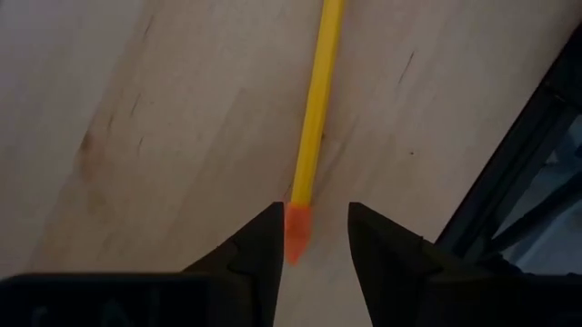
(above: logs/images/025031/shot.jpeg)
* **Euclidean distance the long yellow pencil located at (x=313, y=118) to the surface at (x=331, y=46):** 1.1 inches.
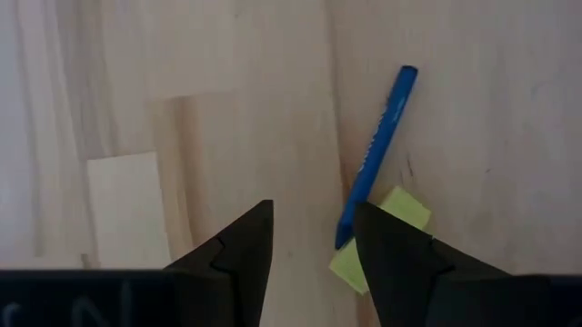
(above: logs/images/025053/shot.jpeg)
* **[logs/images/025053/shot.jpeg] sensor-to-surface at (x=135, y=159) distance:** 6.1 inches.
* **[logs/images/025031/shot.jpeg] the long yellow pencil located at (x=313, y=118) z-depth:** 4.6 inches.
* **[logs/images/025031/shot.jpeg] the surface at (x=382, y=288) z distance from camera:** 3.0 inches.
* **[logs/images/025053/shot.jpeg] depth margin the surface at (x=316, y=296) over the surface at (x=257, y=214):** 2.2 inches.
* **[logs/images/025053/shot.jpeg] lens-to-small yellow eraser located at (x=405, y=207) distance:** 5.3 inches.
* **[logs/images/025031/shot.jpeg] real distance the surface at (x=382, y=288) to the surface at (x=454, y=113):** 3.4 inches.
